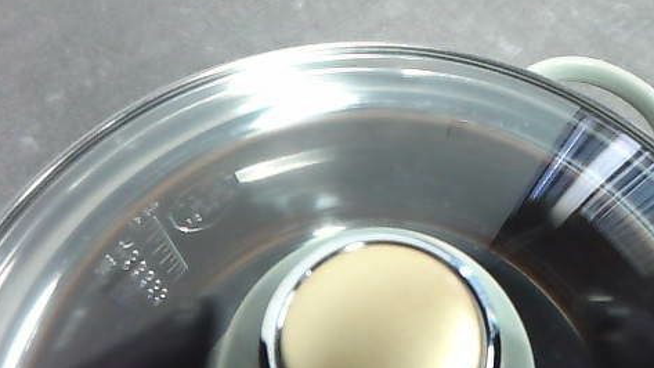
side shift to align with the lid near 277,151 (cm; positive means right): -4
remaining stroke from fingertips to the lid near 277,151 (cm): 10
